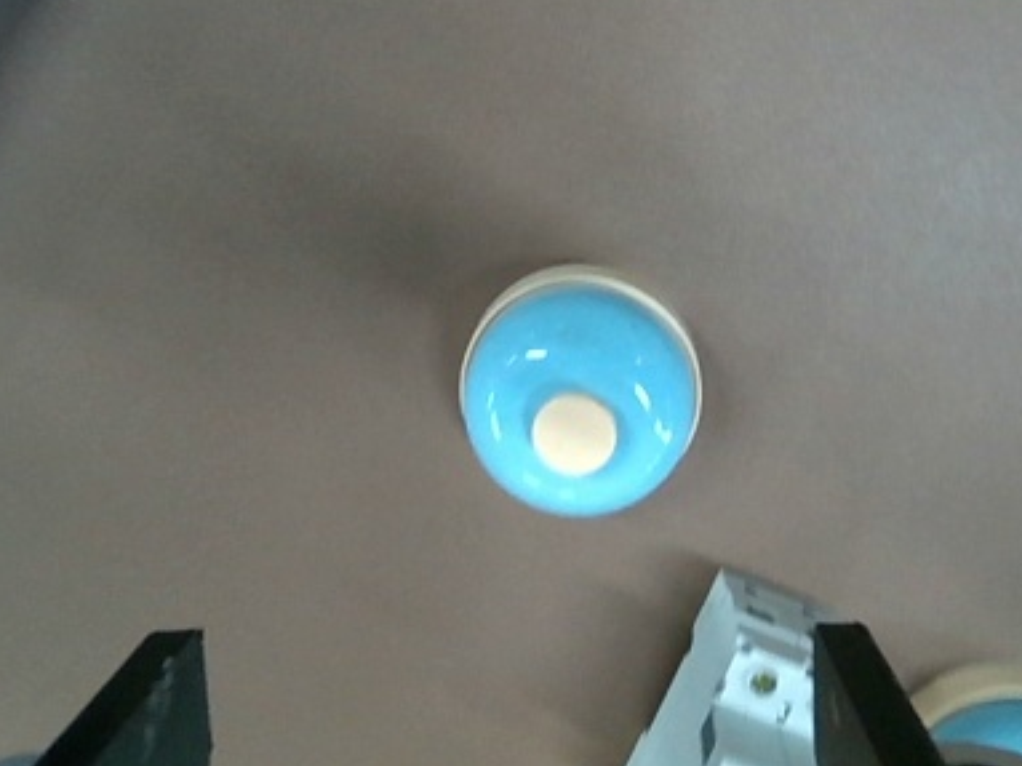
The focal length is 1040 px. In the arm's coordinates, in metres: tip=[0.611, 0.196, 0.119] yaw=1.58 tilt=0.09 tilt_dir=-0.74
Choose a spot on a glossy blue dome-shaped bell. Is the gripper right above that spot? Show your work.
Glossy blue dome-shaped bell: pixel (580, 385)
Going straight down, the gripper lands at: (549, 460)
Error right in the picture: about 0.007 m
Error up in the picture: about 0.018 m
Picture right, in the arm's axes = (cos(yaw), sin(yaw)) = (cos(1.58), sin(1.58)) = (-0.009, 1.000)
Picture up, in the arm's axes = (-sin(yaw), cos(yaw)) = (-1.000, -0.009)
Move = error right * picture right + error up * picture up = 0.007 * (-0.009, 1.000) + 0.018 * (-1.000, -0.009) = (-0.018, 0.007) m
Target = tip + move = (0.611, 0.196) + (-0.018, 0.007) = (0.593, 0.203) m
Length of the move = sqrt((-0.018)^2 + 0.007^2) = 0.019 m
Lined up (within 0.02 m)? 0.019 < 0.02, so yes
